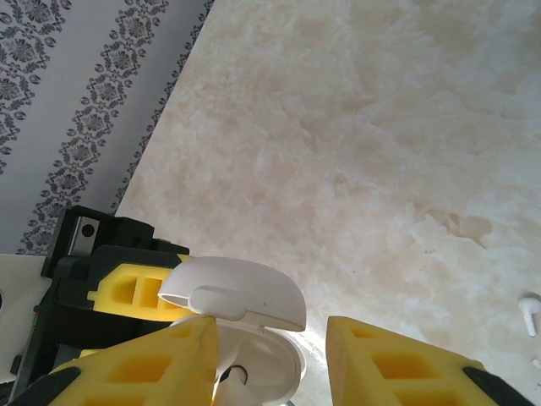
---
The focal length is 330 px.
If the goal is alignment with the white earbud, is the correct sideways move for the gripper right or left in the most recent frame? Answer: right
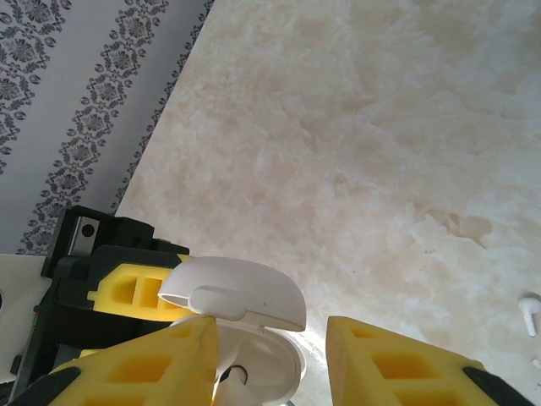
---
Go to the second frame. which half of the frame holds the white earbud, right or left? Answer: right
